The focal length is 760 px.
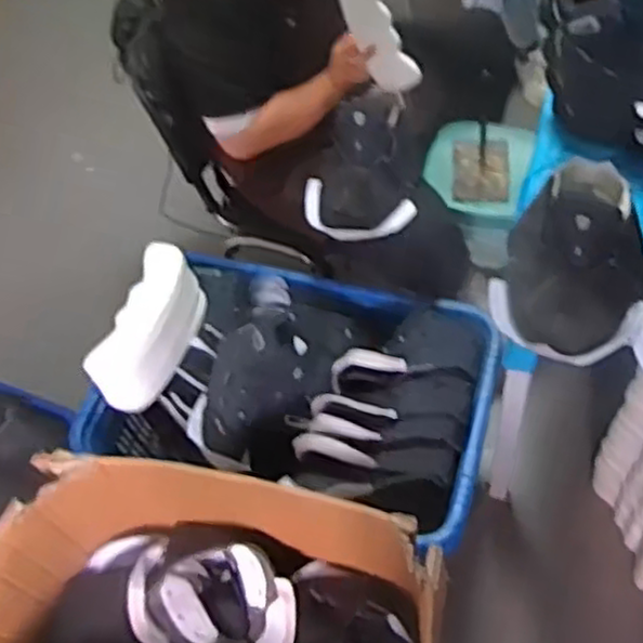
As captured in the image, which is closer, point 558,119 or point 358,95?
point 558,119

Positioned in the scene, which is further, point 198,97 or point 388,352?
point 198,97

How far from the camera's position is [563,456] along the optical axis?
178.3cm

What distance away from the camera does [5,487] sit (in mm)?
1490

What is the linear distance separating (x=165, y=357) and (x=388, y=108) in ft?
2.01

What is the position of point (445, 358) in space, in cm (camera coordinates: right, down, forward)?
(23.8, 7.2, 144.2)

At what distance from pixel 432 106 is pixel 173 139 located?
1.835 ft

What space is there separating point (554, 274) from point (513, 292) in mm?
97

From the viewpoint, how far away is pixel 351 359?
1.43 meters

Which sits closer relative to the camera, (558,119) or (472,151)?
(558,119)

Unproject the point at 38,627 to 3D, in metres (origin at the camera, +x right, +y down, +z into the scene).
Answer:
(-0.508, 0.554, 1.398)

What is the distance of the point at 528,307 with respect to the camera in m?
1.08

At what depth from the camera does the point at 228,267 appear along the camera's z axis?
1666 mm

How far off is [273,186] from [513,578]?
3.475 ft

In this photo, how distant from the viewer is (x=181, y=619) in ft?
4.58

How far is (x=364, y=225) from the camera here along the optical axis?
1.45 metres

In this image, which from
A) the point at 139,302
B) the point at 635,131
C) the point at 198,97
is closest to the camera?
the point at 635,131

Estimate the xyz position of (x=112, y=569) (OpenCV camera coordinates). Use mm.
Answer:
(-395, 473, 1465)

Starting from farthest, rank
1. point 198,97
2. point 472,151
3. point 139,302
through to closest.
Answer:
point 472,151, point 198,97, point 139,302

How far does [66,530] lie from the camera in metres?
1.35

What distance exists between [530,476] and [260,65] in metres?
1.11

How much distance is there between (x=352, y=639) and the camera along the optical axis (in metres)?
1.33

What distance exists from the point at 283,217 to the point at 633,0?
2.684ft
